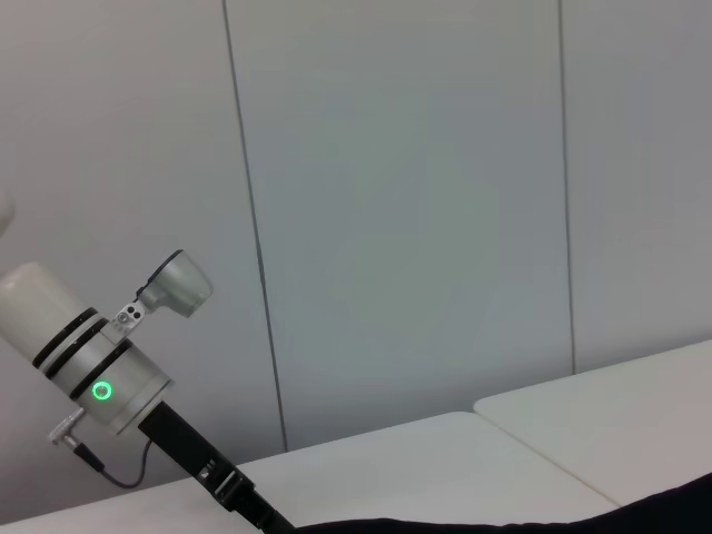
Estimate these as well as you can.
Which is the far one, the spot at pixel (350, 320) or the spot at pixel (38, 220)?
spot at pixel (350, 320)
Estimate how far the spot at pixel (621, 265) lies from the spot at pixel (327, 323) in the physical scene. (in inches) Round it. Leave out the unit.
16
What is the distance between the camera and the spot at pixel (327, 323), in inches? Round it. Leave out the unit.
31
